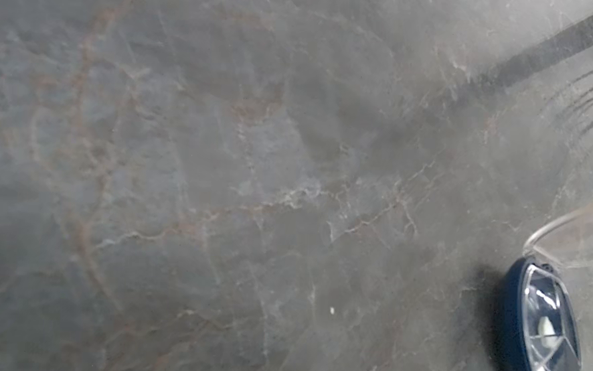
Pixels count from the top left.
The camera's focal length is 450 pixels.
farther object (the spot at pixel 295,116 | the spot at pixel 25,266)	the spot at pixel 295,116
farther item, the spot at pixel 221,33 vs the spot at pixel 126,90	the spot at pixel 221,33
the spot at pixel 150,68 depth from viewpoint	115 millimetres
